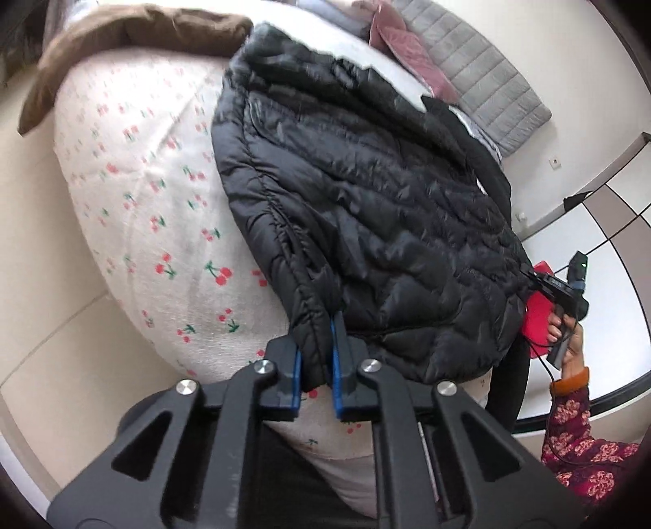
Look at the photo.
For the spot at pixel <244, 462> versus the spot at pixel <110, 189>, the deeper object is the spot at pixel <110, 189>.
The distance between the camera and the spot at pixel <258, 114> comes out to two hundred twenty-six millimetres.
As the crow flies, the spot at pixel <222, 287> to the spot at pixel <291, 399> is one hundred four millimetres.
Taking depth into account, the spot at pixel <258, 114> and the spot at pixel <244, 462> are two hundred seventy-seven millimetres apart.
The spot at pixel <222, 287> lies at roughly one hundred fifty-five millimetres from the camera.
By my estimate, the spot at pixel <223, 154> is one hundred sixty-four millimetres from the camera.
